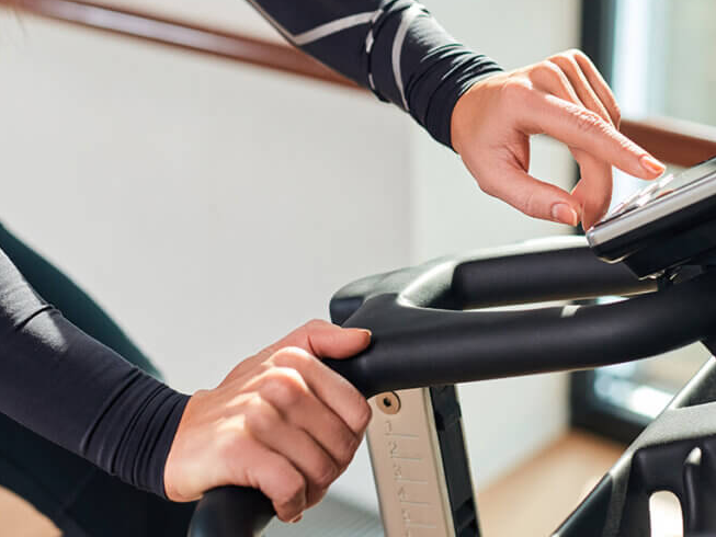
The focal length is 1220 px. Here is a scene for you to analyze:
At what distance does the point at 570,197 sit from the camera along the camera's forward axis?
0.77 metres

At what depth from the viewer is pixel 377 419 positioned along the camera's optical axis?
77 cm

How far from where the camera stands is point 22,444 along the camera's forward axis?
3.77 ft

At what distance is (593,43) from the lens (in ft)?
6.07

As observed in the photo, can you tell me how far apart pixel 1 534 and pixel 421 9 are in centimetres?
140

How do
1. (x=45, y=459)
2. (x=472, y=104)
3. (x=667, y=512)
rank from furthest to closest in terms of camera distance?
(x=667, y=512) → (x=45, y=459) → (x=472, y=104)

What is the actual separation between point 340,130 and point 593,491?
118 centimetres

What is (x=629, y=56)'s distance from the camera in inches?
74.0

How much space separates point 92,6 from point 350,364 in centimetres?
135

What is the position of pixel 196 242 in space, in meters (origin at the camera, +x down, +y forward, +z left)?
(-0.04, 2.08, 0.27)

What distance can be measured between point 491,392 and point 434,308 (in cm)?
120

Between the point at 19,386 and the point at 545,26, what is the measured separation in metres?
1.27

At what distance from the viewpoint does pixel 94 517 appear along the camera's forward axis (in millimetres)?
1133

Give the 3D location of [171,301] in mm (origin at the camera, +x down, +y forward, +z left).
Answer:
(59, 2174, 332)

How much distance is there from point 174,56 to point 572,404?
0.89 m

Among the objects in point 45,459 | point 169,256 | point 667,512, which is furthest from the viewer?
point 169,256

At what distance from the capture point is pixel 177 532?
115 centimetres

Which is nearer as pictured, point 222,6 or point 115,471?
point 115,471

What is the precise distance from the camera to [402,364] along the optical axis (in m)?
0.68

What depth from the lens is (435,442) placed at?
773 mm

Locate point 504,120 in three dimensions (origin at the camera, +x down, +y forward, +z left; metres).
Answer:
(-0.10, 0.81, -0.10)

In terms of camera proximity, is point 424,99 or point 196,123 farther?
point 196,123

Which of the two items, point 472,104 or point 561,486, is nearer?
point 472,104
